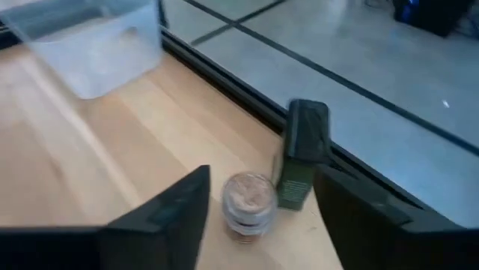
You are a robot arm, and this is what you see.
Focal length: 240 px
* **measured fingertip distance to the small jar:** 61 millimetres.
